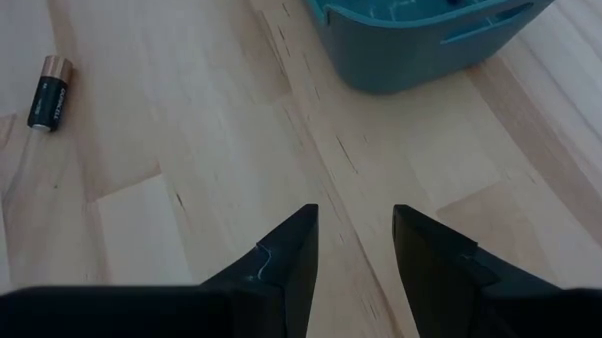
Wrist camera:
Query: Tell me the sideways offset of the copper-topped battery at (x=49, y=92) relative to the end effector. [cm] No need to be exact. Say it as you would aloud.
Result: Left by eighteen centimetres.
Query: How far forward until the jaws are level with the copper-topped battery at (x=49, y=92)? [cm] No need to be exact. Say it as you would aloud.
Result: Eleven centimetres.
